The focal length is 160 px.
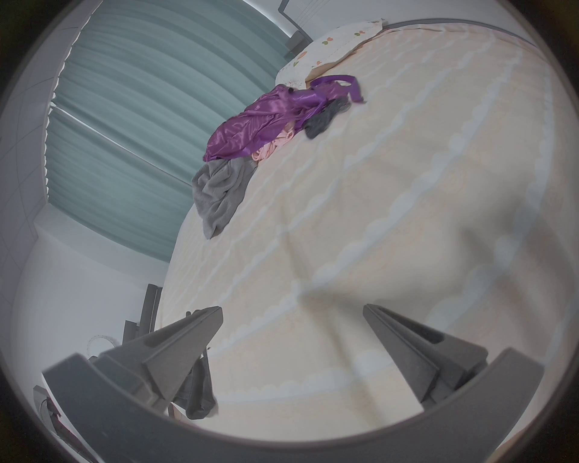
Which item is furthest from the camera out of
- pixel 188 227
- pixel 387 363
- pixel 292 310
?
pixel 188 227

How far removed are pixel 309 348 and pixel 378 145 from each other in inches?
7.97

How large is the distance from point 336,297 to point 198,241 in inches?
21.12

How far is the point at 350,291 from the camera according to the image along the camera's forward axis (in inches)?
4.27

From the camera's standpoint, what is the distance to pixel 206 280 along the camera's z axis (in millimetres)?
322

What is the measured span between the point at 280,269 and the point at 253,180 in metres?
0.252

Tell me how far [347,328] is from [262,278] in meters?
0.117

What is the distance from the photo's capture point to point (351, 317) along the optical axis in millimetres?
99

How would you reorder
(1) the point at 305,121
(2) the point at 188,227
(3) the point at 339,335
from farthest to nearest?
(2) the point at 188,227 > (1) the point at 305,121 > (3) the point at 339,335

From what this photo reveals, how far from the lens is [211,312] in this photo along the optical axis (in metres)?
0.079

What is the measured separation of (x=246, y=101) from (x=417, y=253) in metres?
1.579

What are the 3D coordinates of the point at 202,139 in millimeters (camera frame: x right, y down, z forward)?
(-807, -856, 1208)

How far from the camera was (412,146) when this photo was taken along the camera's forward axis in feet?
0.357

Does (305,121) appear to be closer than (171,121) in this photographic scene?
Yes

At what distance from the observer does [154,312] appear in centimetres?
170.1

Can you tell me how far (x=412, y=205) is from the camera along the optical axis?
0.318 feet

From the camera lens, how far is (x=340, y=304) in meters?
0.110

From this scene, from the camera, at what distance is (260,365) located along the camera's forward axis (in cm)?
13.3

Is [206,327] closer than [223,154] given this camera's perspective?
Yes

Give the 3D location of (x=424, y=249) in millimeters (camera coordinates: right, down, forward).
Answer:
(88, 11, 82)

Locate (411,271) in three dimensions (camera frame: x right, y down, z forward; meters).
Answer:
(0.079, 0.025, 0.084)

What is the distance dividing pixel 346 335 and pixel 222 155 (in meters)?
0.418

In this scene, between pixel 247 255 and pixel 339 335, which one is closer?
pixel 339 335
